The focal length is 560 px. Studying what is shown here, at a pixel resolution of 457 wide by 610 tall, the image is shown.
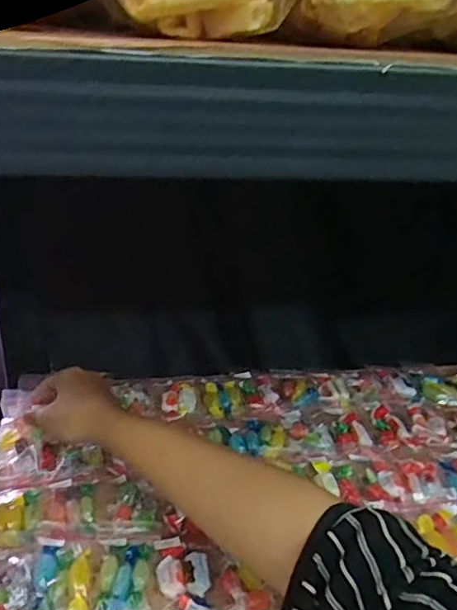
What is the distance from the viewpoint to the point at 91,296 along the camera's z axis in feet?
2.614

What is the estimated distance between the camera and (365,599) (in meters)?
0.267

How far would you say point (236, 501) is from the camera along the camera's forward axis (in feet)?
1.107

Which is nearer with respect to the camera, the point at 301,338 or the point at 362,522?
the point at 362,522

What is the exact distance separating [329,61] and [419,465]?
1.352ft

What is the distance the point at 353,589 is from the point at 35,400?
13.40 inches

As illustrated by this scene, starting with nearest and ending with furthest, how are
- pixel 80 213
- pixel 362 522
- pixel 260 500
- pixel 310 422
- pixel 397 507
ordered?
pixel 362 522 → pixel 260 500 → pixel 397 507 → pixel 310 422 → pixel 80 213

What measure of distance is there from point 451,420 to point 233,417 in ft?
0.746

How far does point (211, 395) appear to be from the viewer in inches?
23.91

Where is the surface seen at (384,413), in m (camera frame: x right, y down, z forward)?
(0.164, 0.114, 0.592)

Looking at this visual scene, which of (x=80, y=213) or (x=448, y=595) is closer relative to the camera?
(x=448, y=595)

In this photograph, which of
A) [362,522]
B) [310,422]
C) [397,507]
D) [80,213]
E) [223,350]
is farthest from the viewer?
[223,350]

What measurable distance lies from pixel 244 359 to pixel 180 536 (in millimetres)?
419

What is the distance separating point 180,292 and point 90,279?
0.129m

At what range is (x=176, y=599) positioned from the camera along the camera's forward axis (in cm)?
39.0

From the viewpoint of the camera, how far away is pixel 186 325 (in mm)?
830

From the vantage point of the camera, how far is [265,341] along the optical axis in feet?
2.715

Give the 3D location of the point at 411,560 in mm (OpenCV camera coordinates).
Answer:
(88, 124, 272)

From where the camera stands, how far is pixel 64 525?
43.6 cm

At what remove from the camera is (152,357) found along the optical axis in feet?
2.732

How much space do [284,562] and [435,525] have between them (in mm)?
201

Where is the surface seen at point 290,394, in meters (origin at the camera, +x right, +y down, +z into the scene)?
(0.068, 0.098, 0.615)

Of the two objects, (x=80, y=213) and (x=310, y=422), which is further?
(x=80, y=213)
